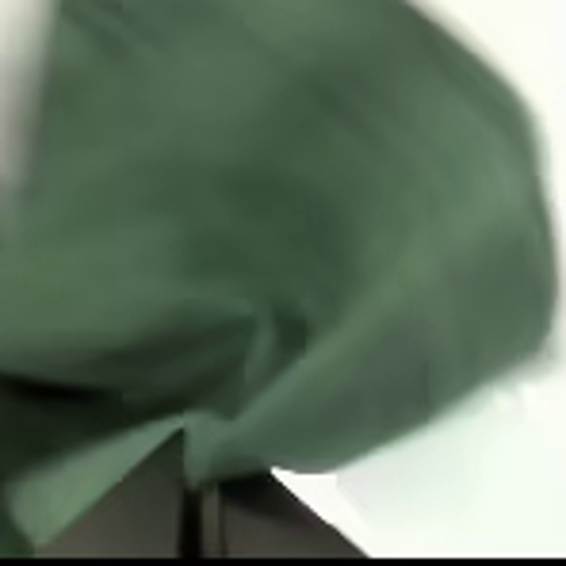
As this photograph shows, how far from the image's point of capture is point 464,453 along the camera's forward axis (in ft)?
0.840

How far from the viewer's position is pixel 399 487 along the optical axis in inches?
10.65

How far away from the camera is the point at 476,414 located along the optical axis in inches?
9.86

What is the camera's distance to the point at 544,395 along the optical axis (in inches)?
9.41

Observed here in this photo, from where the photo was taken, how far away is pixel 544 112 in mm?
220

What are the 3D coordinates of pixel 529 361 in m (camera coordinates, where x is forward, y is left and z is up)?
(0.238, -0.064, -0.021)

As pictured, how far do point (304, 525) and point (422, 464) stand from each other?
0.419 feet

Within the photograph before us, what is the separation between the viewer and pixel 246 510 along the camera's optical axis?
0.147 metres

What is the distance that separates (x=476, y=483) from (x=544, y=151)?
0.095m

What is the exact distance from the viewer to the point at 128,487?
0.158 meters

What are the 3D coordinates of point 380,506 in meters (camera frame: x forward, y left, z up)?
(0.276, -0.030, -0.069)

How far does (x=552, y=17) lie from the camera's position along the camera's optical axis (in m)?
0.209

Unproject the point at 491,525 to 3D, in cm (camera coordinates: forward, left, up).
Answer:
(25.5, -5.8, -6.9)

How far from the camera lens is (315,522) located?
5.71 inches
